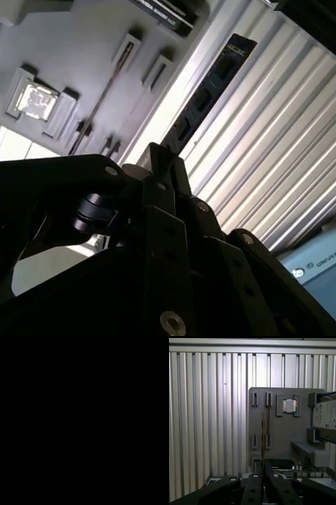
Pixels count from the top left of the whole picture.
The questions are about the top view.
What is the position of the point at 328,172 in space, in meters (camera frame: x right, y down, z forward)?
(0.193, 0.005, 0.408)

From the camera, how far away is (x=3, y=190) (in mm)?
78

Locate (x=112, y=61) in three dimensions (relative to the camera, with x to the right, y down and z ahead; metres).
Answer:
(-0.056, -0.107, 0.330)

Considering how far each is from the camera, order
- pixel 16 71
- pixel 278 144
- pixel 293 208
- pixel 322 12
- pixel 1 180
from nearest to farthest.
pixel 1 180 < pixel 322 12 < pixel 16 71 < pixel 278 144 < pixel 293 208

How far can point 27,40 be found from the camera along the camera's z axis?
0.317 m

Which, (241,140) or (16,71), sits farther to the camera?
(241,140)

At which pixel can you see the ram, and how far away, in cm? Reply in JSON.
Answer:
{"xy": [208, 95], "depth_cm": 14.9}

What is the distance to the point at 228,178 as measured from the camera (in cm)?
40.5

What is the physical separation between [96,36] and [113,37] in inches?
0.67

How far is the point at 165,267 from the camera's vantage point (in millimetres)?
76

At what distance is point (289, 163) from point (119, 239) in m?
0.337

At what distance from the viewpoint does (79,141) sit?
34.8cm

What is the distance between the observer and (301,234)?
1.472 ft

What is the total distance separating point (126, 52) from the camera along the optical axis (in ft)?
1.020

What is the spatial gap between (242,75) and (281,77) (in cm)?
4.1

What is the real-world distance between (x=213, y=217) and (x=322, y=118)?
310 millimetres

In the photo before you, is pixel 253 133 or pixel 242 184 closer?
pixel 253 133

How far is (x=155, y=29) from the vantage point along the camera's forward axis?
1.049ft
